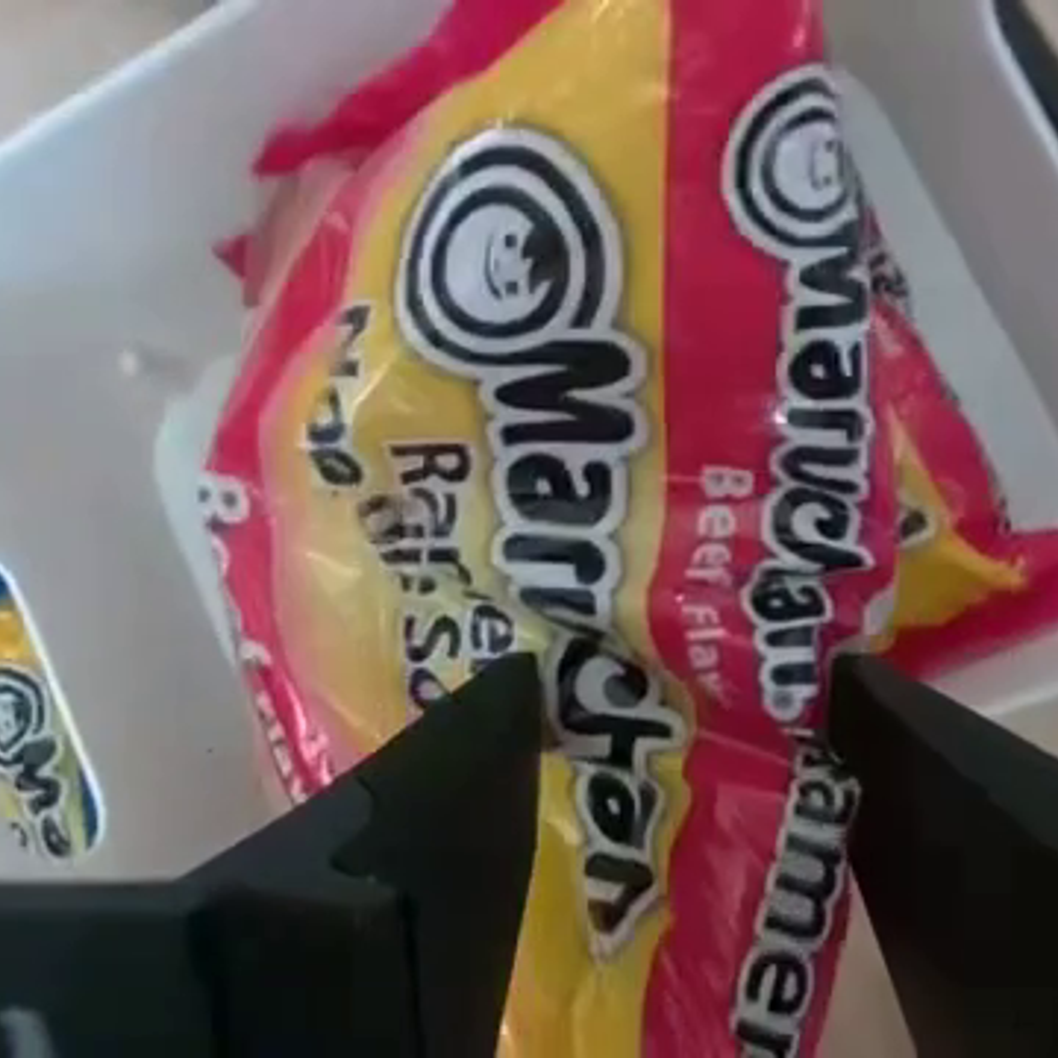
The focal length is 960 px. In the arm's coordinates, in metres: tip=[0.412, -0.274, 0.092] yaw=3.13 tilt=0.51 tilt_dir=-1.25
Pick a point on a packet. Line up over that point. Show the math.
Packet: at (551, 465)
Spot straight below the gripper: (688, 700)
Gap right in the image ≈ -0.013 m
Gap up in the image ≈ 0.025 m
Image right, in the arm's axes = (cos(yaw), sin(yaw)) = (cos(3.13), sin(3.13)) = (-1.000, 0.012)
Image up, in the arm's axes = (-sin(yaw), cos(yaw)) = (-0.012, -1.000)
Move = gap right × image right + gap up × image up = -0.013 × (-1.000, 0.012) + 0.025 × (-0.012, -1.000) = (0.013, -0.025) m
Goal = tip + move = (0.412, -0.274) + (0.013, -0.025) = (0.425, -0.299) m
Length of the move = √(0.013² + (-0.025)²) = 0.028 m
Lined up before moving (within 0.02 m)? 0.028 ≥ 0.02, so no
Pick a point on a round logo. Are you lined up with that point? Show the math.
Round logo: at (512, 245)
Spot straight below the gripper: (688, 700)
Gap right in the image ≈ -0.017 m
Gap up in the image ≈ 0.048 m
Image right, in the arm's axes = (cos(yaw), sin(yaw)) = (cos(3.13), sin(3.13)) = (-1.000, 0.012)
Image up, in the arm's axes = (-sin(yaw), cos(yaw)) = (-0.012, -1.000)
Move = gap right × image right + gap up × image up = -0.017 × (-1.000, 0.012) + 0.048 × (-0.012, -1.000) = (0.016, -0.048) m
Goal = tip + move = (0.412, -0.274) + (0.016, -0.048) = (0.428, -0.322) m
Length of the move = √(0.016² + (-0.048)²) = 0.051 m
Lined up (within 0.02 m)? 0.051 ≥ 0.02, so no
